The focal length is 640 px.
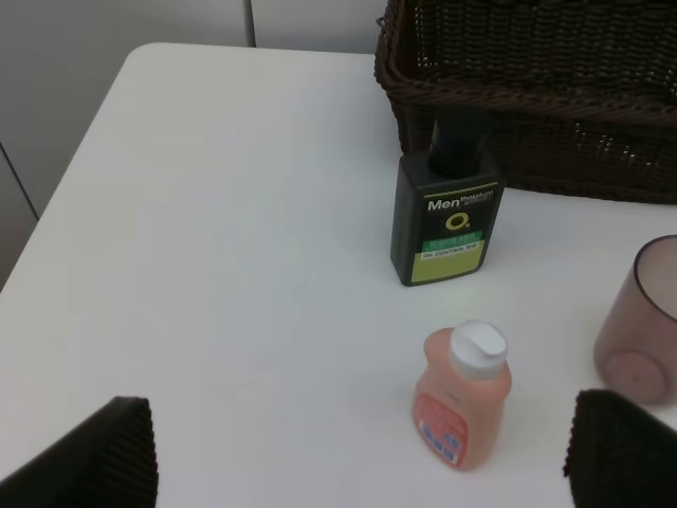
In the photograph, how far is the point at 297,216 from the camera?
0.580m

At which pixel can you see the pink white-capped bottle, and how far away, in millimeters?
[462, 402], 382 millimeters

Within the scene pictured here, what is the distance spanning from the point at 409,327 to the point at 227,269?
0.527 ft

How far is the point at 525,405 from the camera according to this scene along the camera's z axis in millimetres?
462

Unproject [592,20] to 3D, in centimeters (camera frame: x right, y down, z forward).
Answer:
(25.7, -24.5, 67.0)

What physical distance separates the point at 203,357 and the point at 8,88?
0.598 m

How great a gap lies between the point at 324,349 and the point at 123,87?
0.400 meters

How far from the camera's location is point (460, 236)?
1.624 ft

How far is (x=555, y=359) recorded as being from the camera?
487mm

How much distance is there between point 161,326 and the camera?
50.4 centimetres

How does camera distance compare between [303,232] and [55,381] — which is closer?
[55,381]

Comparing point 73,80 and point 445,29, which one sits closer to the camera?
point 445,29

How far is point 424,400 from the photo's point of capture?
417 millimetres

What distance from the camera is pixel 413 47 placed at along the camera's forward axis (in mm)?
674

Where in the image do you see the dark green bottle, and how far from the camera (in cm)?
(446, 217), 47.4 cm

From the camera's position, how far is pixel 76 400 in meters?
0.463

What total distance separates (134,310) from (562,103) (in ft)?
1.222

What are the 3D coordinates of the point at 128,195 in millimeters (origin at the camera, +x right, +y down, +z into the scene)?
(-200, -58, 596)

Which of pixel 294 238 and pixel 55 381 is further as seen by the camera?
pixel 294 238
